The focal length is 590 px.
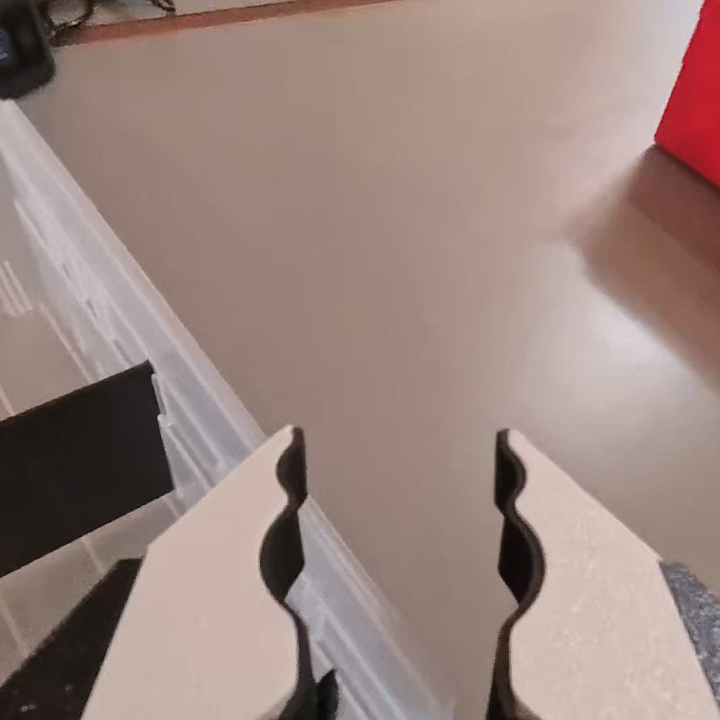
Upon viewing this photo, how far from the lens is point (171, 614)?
3.08 inches

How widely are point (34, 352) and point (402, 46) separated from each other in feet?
1.22

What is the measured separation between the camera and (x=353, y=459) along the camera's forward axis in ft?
0.88

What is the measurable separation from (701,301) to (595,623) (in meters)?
0.34

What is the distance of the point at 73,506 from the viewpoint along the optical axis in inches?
8.63

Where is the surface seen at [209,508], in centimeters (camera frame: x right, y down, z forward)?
(-2.6, 2.7, 10.2)

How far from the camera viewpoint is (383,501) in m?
0.25

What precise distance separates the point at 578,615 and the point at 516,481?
3.9cm

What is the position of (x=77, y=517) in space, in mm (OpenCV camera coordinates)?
(-106, 63, 224)

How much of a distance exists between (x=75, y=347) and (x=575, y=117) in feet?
1.26

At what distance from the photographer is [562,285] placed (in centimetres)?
35.9

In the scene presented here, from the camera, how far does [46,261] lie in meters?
0.31

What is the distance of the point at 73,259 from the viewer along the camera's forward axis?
0.26 m

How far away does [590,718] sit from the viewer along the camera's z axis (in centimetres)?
5.9

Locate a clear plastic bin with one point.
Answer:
[124, 284]

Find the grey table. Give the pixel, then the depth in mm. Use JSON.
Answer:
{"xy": [383, 170], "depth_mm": 416}
